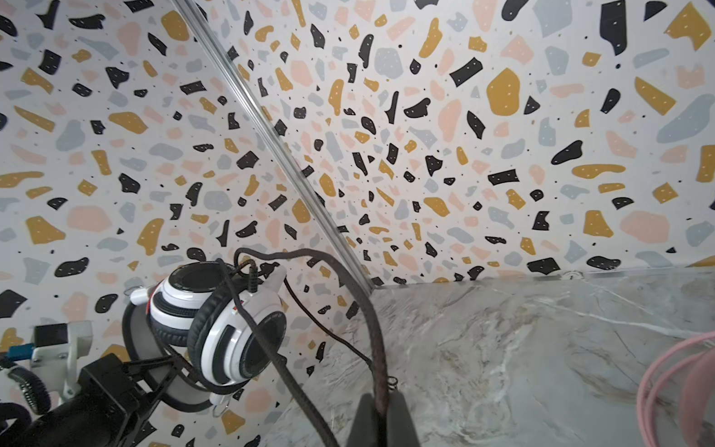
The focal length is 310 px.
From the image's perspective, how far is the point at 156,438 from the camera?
24.62 inches

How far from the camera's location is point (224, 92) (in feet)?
2.720

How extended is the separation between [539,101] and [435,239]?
35.7 centimetres

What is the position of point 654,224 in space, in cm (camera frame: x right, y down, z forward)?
(45.8, 0.2, 43.3)

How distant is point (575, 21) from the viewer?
0.385 meters

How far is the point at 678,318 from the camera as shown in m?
0.362

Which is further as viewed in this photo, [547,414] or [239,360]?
[547,414]

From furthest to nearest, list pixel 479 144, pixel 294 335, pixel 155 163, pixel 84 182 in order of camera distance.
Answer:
pixel 294 335 > pixel 155 163 > pixel 84 182 > pixel 479 144

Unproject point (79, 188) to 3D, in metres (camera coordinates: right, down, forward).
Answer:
(-0.532, -0.061, 0.642)

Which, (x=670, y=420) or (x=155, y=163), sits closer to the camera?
(x=670, y=420)

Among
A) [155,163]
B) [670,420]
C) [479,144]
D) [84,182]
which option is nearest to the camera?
[670,420]

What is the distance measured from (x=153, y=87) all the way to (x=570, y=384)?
95.8 centimetres

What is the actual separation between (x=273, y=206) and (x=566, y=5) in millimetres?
722

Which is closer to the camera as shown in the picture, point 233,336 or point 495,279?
point 233,336

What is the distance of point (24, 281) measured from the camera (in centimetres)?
57.5

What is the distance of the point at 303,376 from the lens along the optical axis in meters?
0.818

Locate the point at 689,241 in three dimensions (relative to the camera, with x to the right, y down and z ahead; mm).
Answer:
(496, 25, 416)

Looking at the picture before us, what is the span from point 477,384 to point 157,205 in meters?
0.723

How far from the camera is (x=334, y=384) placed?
669 millimetres

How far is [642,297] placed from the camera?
41.3 centimetres

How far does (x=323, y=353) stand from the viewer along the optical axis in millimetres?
863

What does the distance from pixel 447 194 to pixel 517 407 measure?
1.258 feet

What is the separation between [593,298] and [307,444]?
55.9 centimetres
